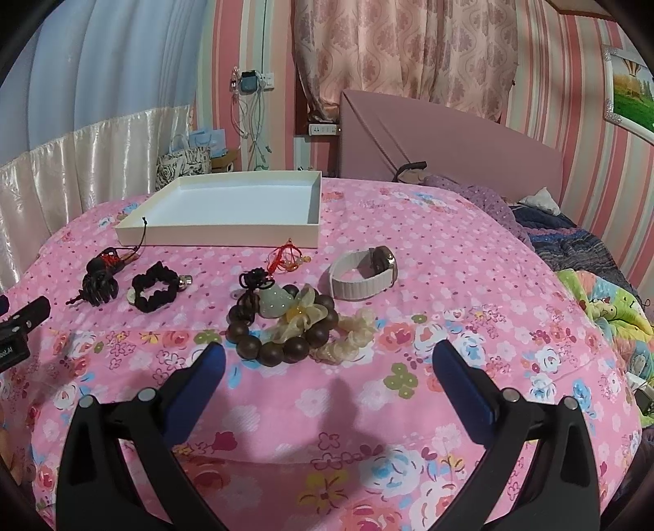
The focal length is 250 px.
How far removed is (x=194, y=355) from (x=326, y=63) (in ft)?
4.47

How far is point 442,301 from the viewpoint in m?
0.25

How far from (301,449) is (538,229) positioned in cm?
157.1

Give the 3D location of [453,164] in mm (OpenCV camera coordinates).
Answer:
(740, -607, 1257)

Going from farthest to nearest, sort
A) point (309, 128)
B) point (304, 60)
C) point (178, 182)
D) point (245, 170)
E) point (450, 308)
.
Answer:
point (245, 170) > point (309, 128) > point (304, 60) > point (178, 182) > point (450, 308)

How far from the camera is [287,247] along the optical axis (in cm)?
30.2

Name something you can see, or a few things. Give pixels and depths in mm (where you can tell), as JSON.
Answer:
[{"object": "wooden bead bracelet", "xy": [296, 349]}, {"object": "pink bedspread", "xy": [450, 286], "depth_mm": 268}, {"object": "white tray", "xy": [229, 235], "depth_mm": 308}]

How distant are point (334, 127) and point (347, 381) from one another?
4.214 ft

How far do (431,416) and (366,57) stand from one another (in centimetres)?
146.8

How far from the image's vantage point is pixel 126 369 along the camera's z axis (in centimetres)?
15.5

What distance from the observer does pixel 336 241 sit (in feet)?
1.11

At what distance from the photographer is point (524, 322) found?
0.22 meters

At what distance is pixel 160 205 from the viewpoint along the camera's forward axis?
1.377 ft

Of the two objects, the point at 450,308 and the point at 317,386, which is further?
the point at 450,308

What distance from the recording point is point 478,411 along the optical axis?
0.06 meters

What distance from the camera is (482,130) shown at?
1.19 m

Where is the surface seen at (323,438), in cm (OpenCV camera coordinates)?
(-0.2, 11.1, 13.8)

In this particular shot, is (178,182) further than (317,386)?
Yes
